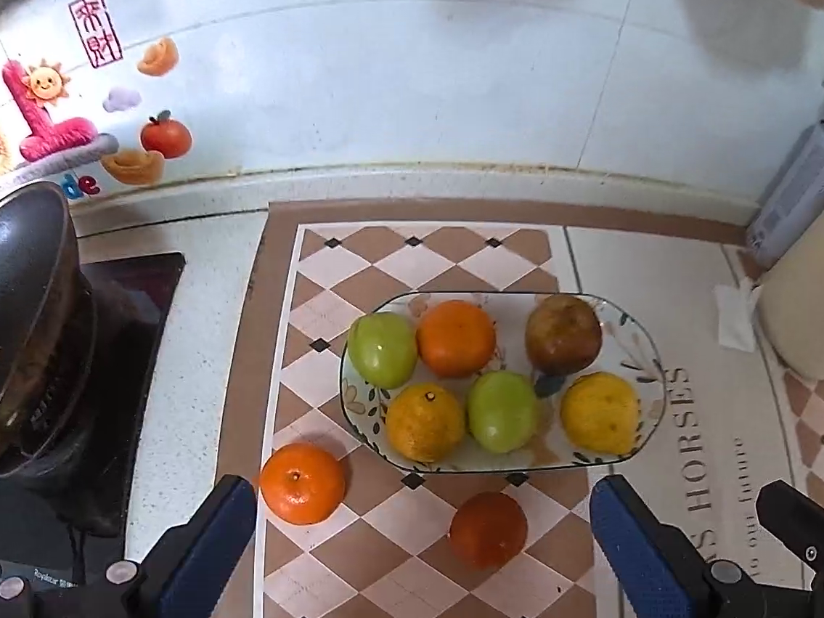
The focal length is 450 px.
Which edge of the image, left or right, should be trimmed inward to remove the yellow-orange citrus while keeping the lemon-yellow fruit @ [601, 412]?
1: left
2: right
1
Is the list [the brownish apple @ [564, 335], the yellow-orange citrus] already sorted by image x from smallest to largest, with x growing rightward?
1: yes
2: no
2
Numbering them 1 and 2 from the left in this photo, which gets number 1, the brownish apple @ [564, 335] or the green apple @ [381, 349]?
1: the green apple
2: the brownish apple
1
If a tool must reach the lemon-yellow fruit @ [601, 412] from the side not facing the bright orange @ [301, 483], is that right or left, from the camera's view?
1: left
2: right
2
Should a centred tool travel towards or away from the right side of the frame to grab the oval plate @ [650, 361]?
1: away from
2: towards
2
